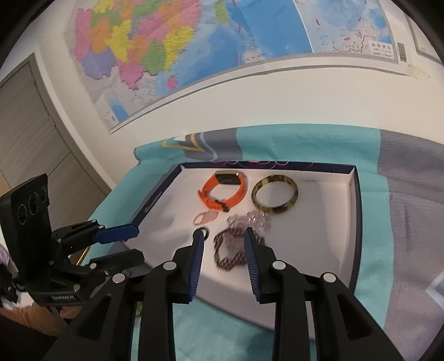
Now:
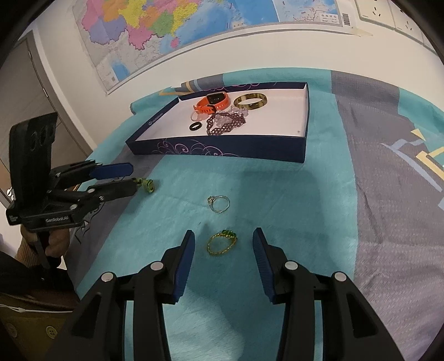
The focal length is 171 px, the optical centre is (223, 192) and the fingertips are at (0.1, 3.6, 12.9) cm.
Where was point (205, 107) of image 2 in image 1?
[212, 203]
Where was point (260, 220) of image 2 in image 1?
out of view
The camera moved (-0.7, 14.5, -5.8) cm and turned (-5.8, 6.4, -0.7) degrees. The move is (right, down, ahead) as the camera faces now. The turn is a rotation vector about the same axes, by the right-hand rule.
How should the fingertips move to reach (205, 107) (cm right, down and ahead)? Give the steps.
In image 1: (212, 203)
Lens distortion: too large to triangulate
Depth by eye ≈ 28.2 cm
Right of the camera ≈ -3.2 cm
Down from the camera ≈ -15.3 cm
From the fingertips = (right, down, depth) − fingertips = (-3.2, -15.3, 28.2) − (0.1, 3.6, 12.9) = (-3.3, -18.9, 15.3) cm
Between the fingers? no
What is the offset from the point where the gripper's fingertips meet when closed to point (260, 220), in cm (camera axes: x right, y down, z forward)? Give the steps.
In image 1: out of view, so can't triangulate
Depth by eye ≈ 13.6 cm
Right of the camera = (x − centre x) × depth ÷ focal length = (260 − 223) × 13.6 ÷ 171 = 2.9 cm
Down from the camera = (y − centre y) × depth ÷ focal length = (220 − 192) × 13.6 ÷ 171 = 2.2 cm
From the fingertips = (right, down, depth) − fingertips = (2.9, 2.2, 13.6) − (0.1, 3.6, 12.9) = (2.8, -1.4, 0.7) cm
Between the fingers? maybe
